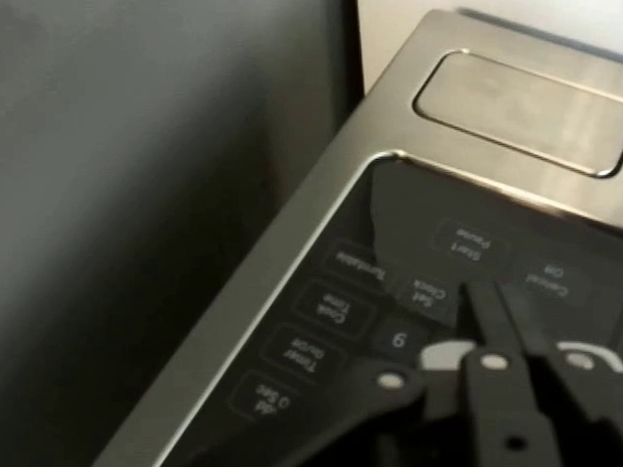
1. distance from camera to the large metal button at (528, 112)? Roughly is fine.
22 centimeters
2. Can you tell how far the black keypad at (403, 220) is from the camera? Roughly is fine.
21 centimeters
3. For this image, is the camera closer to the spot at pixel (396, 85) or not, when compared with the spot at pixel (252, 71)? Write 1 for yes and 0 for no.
1
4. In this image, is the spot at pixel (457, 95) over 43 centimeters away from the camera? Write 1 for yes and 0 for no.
0
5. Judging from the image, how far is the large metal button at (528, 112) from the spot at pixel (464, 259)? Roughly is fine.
6 centimeters
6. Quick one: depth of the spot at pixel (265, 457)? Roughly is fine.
10 centimeters
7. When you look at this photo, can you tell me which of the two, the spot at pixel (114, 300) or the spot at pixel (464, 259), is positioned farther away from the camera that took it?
the spot at pixel (114, 300)
